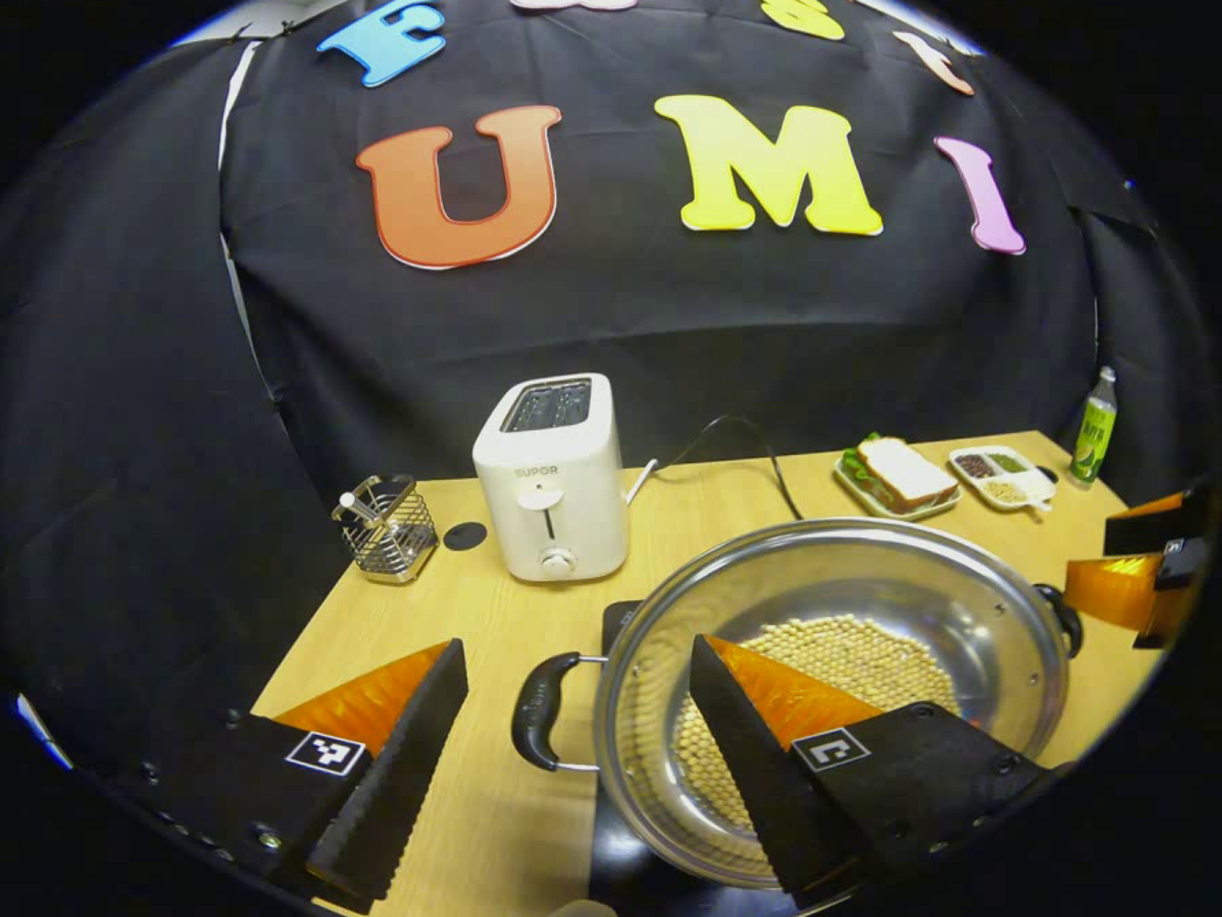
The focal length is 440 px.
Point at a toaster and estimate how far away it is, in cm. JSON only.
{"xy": [551, 479], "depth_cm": 32.4}
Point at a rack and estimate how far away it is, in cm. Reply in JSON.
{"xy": [388, 528], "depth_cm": 36.7}
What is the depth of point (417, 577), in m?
0.40
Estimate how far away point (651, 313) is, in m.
0.54
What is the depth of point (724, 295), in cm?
52.1
